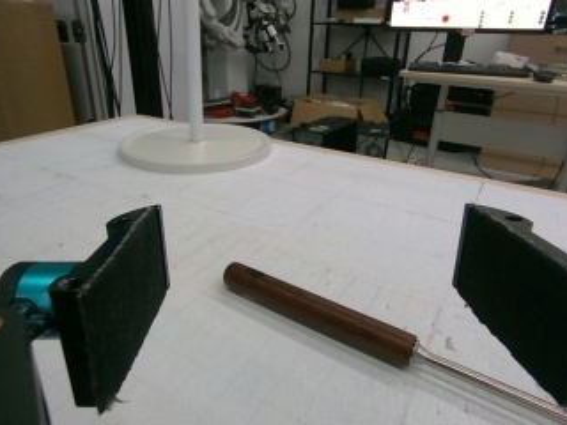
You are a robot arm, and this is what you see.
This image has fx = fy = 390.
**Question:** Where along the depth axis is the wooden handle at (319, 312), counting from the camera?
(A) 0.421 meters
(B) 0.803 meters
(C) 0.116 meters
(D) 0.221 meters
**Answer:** (D)

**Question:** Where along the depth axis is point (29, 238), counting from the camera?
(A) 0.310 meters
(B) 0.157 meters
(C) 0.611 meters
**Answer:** (A)

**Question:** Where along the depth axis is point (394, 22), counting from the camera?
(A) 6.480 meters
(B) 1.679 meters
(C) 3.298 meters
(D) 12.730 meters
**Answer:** (B)

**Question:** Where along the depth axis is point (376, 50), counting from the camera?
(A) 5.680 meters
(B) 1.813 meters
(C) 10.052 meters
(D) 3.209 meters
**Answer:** (D)

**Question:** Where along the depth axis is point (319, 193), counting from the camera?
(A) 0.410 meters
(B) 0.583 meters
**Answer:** (A)

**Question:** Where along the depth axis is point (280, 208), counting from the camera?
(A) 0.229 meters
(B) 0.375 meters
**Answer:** (B)

